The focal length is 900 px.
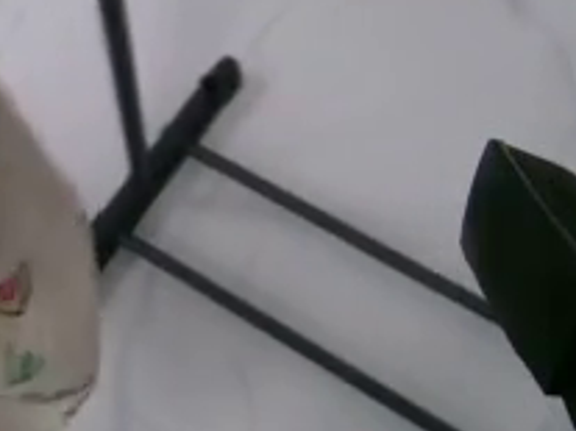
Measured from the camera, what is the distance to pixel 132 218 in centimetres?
107.5

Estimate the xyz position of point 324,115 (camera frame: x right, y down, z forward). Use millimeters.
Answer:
(38, -126, 1167)

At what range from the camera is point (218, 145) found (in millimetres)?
1142

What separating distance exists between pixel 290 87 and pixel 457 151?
21.5cm

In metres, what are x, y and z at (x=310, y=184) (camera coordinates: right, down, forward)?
(0.020, -0.038, 1.125)

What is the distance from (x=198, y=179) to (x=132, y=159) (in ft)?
0.394

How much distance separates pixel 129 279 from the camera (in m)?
1.059

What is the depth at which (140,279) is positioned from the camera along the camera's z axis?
3.479 feet

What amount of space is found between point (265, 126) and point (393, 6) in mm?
246

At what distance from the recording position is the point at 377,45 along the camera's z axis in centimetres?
121.7

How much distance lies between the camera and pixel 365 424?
39.63 inches

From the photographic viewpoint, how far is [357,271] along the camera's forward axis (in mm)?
1078

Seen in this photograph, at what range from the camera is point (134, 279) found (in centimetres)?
105.9

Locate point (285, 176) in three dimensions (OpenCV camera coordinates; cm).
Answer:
(-1.0, -4.9, 112.9)

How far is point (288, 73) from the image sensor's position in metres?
1.192
